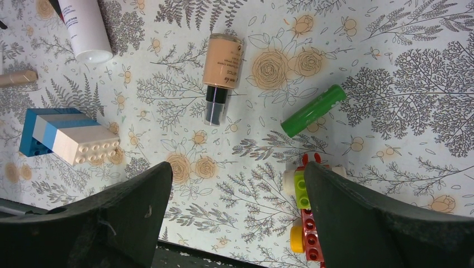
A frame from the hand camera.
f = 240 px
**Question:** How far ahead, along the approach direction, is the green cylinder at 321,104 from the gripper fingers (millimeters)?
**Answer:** Approximately 94 millimeters.

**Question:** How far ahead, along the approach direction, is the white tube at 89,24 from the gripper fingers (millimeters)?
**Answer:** Approximately 217 millimeters.

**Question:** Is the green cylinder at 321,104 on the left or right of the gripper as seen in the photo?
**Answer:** Pretty sure it's right.

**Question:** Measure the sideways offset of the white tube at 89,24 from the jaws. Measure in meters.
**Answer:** Maybe 0.187 meters left.

